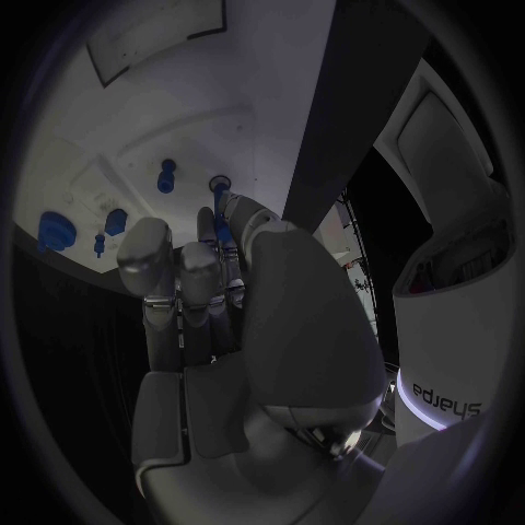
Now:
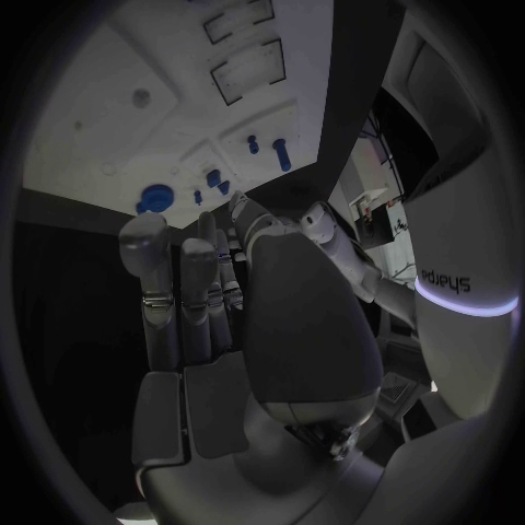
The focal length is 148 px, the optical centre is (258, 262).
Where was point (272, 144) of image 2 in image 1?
[209, 184]
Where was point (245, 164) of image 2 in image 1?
[163, 209]
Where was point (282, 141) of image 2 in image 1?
[226, 181]
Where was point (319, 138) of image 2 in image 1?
[287, 189]
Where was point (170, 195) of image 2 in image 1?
[69, 230]
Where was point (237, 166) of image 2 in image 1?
[156, 211]
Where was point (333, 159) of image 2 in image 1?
[301, 221]
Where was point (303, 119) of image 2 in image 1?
[264, 150]
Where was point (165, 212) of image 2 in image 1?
[74, 250]
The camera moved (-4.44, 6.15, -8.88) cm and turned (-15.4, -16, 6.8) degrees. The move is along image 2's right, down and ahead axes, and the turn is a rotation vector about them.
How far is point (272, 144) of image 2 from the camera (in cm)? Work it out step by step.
Match in image 1: (209, 184)
Lens distortion: too large to triangulate
Estimated depth ≈ 20.9 cm
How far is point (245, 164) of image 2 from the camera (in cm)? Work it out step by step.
Match in image 1: (163, 209)
Lens distortion: too large to triangulate
Estimated depth ≈ 23.7 cm
